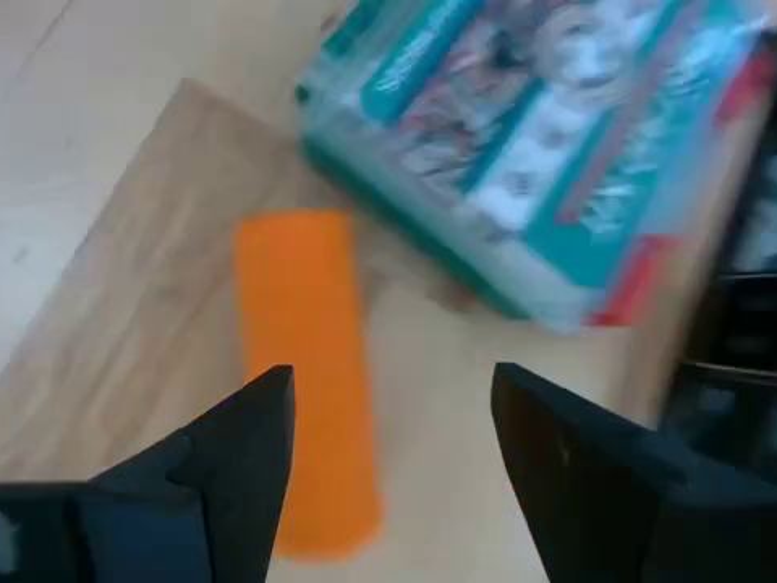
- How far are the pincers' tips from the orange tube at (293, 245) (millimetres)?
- Around 67mm to the orange tube at (293, 245).
